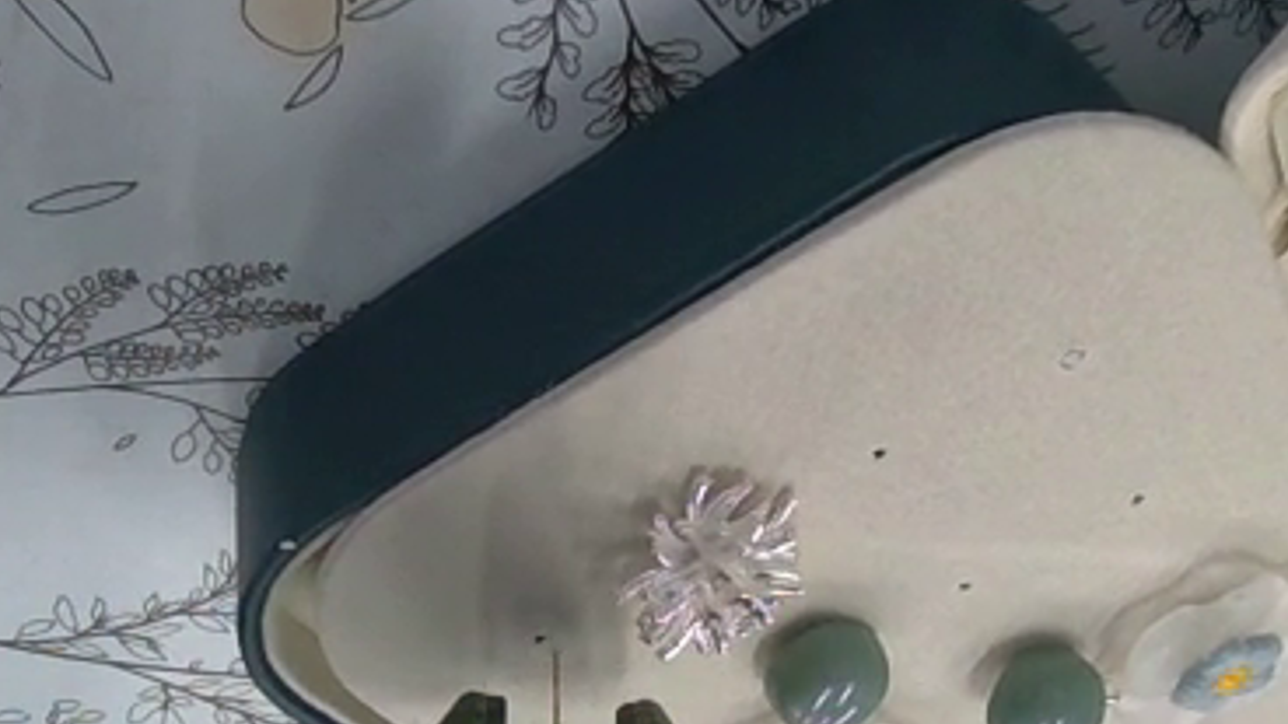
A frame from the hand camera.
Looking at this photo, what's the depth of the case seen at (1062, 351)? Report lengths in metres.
roughly 0.130 metres
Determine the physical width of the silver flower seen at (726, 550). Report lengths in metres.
roughly 0.015 metres
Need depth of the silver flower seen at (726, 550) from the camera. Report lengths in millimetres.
roughly 137 millimetres
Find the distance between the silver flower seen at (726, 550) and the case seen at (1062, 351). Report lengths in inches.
roughly 1.5 inches
